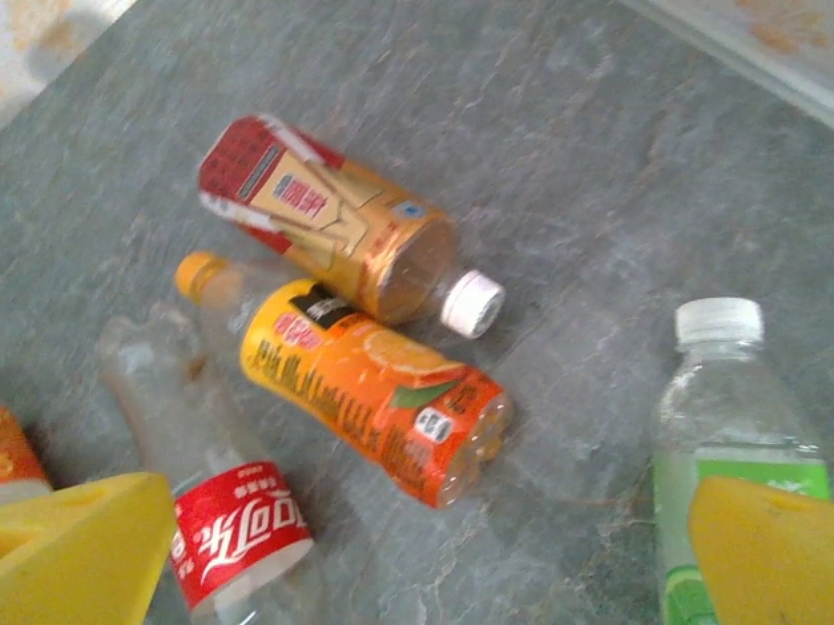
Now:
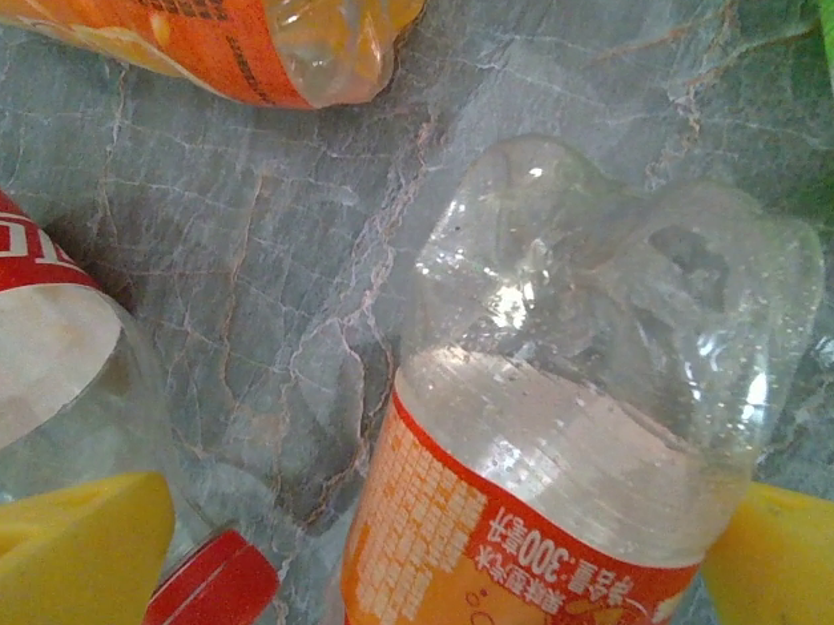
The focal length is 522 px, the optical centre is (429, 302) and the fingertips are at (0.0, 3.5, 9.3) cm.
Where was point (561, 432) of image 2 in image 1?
out of view
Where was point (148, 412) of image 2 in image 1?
[304, 604]
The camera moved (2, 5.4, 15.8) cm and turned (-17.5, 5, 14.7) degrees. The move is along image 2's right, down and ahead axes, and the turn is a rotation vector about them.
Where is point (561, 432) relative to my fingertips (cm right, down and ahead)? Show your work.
Match in image 1: out of view, so can't triangulate
Depth by eye ~ 7.4 cm
Right of the camera = (x - centre x) * depth / focal length = (561 - 429) * 7.4 / 522 = 1.9 cm
Down from the camera = (y - centre y) * depth / focal length = (432 - 302) * 7.4 / 522 = 1.8 cm
From the fingertips = (right, down, depth) - fingertips = (1.9, 1.8, 7.4) - (0.0, 3.5, 9.3) = (1.9, -1.7, -1.9) cm
Would closing now pinch that exact spot? no
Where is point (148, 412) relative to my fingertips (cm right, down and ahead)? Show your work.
Match in image 1: (304, 604)
Lens distortion: small
With the camera's turn undone = (304, 604) rotated by (17.5, -5, -14.7) degrees = (327, 447)
Shift in x = 327 - 148 = 179 px
Pixels from centre = 327 - 429 = -102 px
Depth = (focal length * move right - pixels from centre * move ahead) / shift = (522 * 2 - (-102) * 15.8) / 179 = (1044 - (-1611.6)) / 179 = 2655.6 / 179 = 14.8 cm
Right of the camera ~ -8.1 cm
Down from the camera ~ 3.2 cm
From the fingertips = (right, down, depth) - fingertips = (-8.1, 3.2, 14.8) - (0.0, 3.5, 9.3) = (-8.1, -0.3, 5.5) cm
Would closing now pinch that exact spot? no
